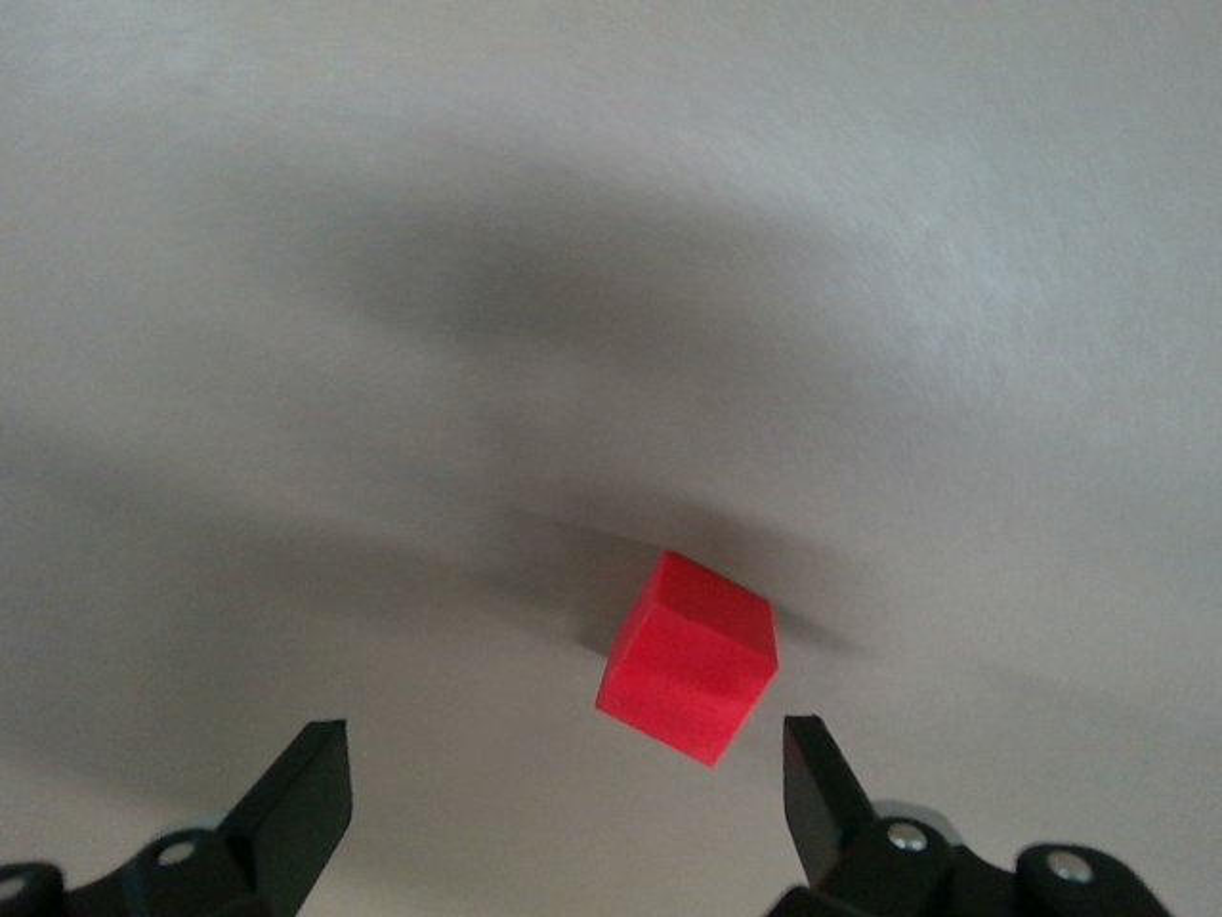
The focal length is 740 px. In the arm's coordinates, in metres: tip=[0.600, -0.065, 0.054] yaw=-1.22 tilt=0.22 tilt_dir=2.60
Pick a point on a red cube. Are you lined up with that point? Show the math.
Red cube: pixel (694, 654)
Where the gripper would land: (608, 618)
Error right in the picture: about 0.027 m
Error up in the picture: about 0.007 m, after correcting for the viewing angle (in raw pixels, the point is below the landing spot)
Picture right, in the arm's axes = (cos(yaw), sin(yaw)) = (cos(-1.22), sin(-1.22)) = (0.344, -0.939)
Picture up, in the arm's axes = (-sin(yaw), cos(yaw)) = (0.939, 0.344)
Move = error right * picture right + error up * picture up = 0.027 * (0.344, -0.939) + 0.007 * (0.939, 0.344) = (0.016, -0.023) m
New position = tip + move = (0.600, -0.065) + (0.016, -0.023) = (0.616, -0.088) m
Length of the move = sqrt(0.016^2 + (-0.023)^2) = 0.028 m
Lined up (within 0.02 m)? 0.028 >= 0.02, so no
